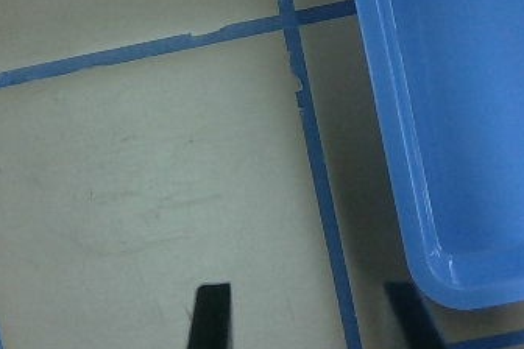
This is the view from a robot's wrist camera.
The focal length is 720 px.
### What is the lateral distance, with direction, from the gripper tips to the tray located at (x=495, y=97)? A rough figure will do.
Right 6 in.

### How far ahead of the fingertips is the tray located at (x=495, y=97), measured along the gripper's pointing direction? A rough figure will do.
12 in.

